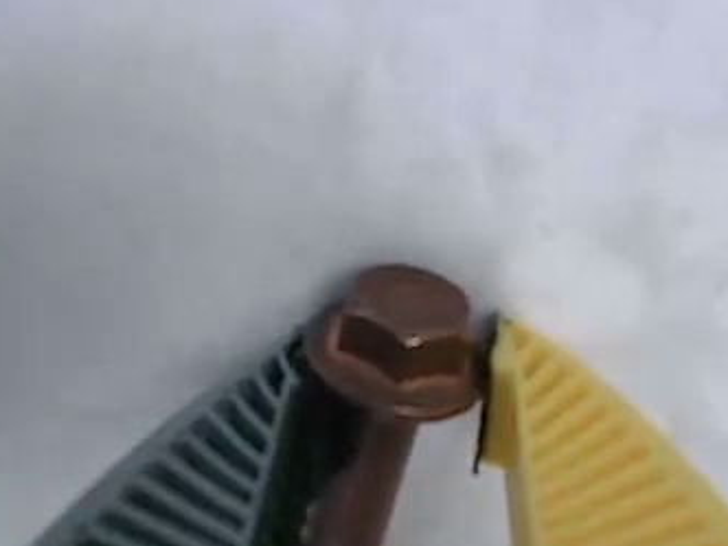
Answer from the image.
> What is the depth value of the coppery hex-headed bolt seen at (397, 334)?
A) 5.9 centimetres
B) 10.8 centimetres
B)
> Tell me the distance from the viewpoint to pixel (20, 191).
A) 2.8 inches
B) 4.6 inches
B)
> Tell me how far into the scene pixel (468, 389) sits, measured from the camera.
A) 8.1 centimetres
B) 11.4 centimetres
B)
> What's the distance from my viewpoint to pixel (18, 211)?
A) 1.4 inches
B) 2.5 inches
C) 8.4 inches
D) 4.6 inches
D)
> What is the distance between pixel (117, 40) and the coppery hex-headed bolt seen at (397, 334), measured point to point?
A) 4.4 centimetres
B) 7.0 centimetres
A)
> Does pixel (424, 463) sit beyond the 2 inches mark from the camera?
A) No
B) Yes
B)
